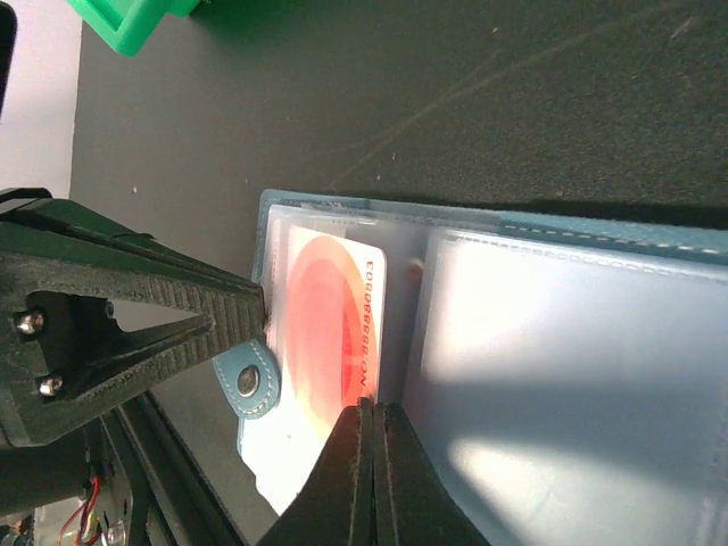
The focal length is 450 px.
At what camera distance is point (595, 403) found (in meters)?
0.075

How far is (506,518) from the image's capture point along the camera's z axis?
8.8cm

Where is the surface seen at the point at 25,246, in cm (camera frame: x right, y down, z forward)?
(-8.8, -0.7, 11.7)

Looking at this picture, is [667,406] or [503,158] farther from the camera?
[503,158]

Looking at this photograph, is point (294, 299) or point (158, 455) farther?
point (158, 455)

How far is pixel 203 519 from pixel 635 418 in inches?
8.51

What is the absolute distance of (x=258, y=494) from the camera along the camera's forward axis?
169 mm

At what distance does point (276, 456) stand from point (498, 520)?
7.2 centimetres

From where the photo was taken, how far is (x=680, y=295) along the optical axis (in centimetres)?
6.6

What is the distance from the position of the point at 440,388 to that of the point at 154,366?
0.091 m

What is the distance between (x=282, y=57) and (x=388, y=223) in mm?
93

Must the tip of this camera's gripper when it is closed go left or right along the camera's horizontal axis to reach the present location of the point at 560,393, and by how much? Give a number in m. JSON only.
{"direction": "right", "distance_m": 0.033}

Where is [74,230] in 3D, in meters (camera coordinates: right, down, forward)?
(-0.088, -0.014, 0.136)

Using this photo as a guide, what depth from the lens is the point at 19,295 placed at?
0.117m

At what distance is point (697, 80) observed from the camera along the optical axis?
0.070 meters

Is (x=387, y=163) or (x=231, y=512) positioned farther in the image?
(x=231, y=512)

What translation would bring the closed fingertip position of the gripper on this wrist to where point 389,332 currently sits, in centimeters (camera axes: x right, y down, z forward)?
(0.4, -2.0, 0.7)

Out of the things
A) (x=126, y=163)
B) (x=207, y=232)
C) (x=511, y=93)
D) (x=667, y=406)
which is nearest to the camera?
(x=667, y=406)

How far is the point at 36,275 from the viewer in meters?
0.116

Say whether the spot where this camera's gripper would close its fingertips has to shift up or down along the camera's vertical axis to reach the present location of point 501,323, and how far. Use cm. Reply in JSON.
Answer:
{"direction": "up", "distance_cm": 2.4}

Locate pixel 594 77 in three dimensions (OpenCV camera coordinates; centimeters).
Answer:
(4.3, -3.6, 8.1)

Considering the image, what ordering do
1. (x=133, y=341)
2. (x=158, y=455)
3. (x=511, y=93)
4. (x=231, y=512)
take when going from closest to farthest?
(x=511, y=93), (x=133, y=341), (x=231, y=512), (x=158, y=455)

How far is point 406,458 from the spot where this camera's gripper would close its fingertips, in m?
0.026

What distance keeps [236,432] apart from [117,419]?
0.174 m

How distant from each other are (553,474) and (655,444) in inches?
0.74

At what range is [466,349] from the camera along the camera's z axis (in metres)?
0.092

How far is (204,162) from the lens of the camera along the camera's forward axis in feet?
0.697
